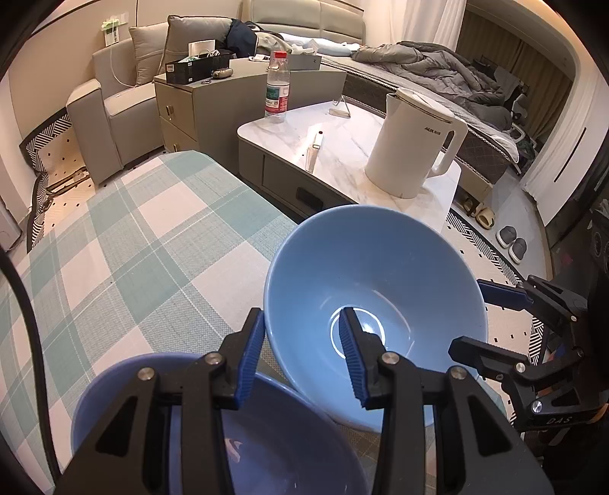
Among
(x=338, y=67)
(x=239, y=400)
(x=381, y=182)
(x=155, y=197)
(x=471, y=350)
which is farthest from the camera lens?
(x=338, y=67)

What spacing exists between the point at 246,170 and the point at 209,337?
1.807 ft

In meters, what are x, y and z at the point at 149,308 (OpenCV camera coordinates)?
(-0.150, 0.055, 0.189)

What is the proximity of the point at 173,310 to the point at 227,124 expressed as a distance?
0.62 m

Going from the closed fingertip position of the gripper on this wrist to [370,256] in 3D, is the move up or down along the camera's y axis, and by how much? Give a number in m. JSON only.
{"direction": "up", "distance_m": 0.032}

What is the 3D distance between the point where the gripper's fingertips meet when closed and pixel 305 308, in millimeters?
42

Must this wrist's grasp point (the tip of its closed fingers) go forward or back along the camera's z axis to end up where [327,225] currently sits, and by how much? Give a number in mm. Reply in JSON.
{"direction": "forward", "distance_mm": 45}

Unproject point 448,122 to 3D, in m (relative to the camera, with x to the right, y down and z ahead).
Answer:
(0.282, -0.252, 0.332)

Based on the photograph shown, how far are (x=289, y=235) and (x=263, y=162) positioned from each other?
1.545 ft

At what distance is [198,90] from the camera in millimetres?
465

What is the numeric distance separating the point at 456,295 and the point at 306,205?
436 millimetres

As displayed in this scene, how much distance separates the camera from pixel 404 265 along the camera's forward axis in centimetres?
19.7

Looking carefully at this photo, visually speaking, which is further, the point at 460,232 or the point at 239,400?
the point at 460,232

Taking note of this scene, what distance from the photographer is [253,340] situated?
9.3 cm

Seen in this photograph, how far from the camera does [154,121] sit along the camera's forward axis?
33.75 inches

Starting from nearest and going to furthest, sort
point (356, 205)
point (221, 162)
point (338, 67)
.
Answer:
point (356, 205)
point (221, 162)
point (338, 67)

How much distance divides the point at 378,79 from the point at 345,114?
0.67 m

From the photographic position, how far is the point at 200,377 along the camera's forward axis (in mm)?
64

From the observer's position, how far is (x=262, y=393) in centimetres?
10.6

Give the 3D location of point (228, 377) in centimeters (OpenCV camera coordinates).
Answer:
(-2.6, 4.3, 7.0)

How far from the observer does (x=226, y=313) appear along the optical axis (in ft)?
0.66

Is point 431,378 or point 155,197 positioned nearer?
point 431,378

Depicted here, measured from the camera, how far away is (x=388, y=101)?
1.206 feet

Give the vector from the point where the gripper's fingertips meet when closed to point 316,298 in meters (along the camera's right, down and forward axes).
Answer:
(0.011, 0.002, 0.055)

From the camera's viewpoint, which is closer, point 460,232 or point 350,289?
point 350,289

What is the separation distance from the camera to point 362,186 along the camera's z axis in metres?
0.48

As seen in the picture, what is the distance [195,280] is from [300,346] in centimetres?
12.9
